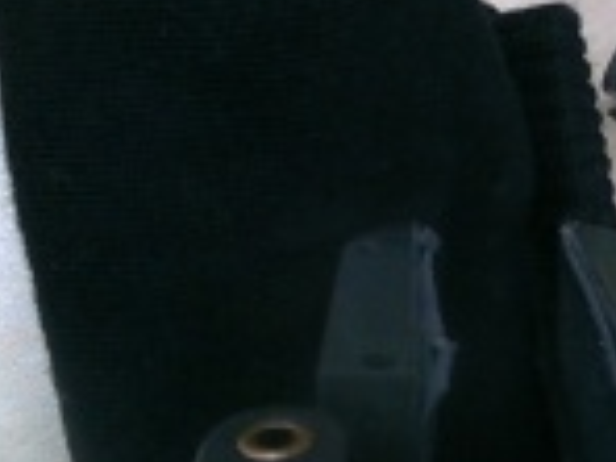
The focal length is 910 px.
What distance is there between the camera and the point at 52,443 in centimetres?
12.6

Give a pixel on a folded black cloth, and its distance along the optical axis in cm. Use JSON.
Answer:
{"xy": [251, 260], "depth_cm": 10.1}

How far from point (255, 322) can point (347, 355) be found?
0.026 m

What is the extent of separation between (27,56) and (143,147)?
0.017 m

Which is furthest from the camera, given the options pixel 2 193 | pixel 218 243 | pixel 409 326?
pixel 2 193

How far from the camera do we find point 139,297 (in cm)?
10.3

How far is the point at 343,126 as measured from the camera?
0.098 meters

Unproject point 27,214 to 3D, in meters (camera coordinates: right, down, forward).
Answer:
(-0.034, -0.002, 0.116)

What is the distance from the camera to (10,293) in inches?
5.14

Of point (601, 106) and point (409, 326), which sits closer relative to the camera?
point (409, 326)

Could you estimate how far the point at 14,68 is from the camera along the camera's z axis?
0.106 metres

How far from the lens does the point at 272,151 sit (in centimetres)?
10.0

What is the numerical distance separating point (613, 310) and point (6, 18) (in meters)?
0.076

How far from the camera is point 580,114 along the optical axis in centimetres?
10.2

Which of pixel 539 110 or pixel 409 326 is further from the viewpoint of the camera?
pixel 539 110

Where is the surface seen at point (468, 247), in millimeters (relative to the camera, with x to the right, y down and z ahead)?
(18, 2, 99)

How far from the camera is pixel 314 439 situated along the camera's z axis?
0.228ft

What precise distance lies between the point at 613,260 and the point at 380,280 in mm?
24
